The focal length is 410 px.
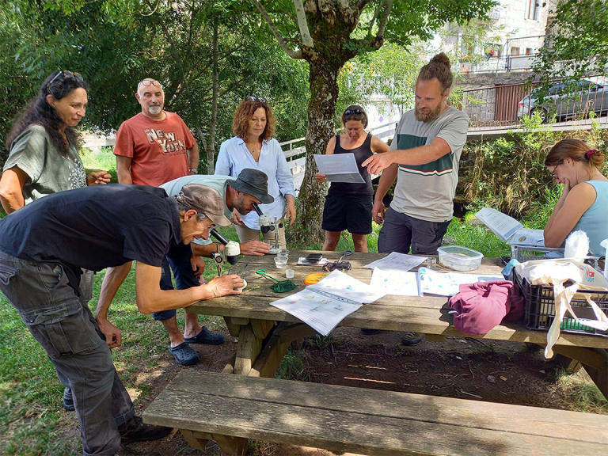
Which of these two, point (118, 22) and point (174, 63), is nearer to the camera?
point (118, 22)

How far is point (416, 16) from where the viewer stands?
19.4 feet

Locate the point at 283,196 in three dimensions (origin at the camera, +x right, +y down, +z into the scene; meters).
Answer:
(-0.19, -0.28, 3.71)

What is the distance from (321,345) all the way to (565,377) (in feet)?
5.84

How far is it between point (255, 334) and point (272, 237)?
4.18 ft

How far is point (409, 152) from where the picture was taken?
259 centimetres

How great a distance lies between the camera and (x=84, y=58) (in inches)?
291

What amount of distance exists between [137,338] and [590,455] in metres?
3.27

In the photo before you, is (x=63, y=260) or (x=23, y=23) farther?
(x=23, y=23)

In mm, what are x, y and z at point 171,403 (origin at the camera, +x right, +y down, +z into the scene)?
(-590, 780, 1822)

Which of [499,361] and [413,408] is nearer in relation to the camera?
[413,408]

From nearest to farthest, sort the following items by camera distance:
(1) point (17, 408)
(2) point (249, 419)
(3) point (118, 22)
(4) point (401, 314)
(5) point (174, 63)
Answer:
(2) point (249, 419) < (4) point (401, 314) < (1) point (17, 408) < (3) point (118, 22) < (5) point (174, 63)

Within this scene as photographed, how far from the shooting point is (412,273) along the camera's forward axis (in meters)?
2.58

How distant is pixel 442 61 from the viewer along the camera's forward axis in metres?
2.86

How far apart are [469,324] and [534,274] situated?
0.36 m

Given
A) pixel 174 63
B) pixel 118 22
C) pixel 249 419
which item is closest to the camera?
pixel 249 419

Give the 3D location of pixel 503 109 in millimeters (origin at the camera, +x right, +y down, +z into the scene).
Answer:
(6810, -4048, 14016)

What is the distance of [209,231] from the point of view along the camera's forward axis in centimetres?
223

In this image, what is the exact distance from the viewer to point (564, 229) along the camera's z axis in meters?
2.50

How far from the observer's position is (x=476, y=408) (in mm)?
1743

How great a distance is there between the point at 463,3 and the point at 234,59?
4.98 metres

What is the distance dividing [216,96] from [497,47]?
55.2 feet

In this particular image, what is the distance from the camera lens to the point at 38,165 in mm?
2453
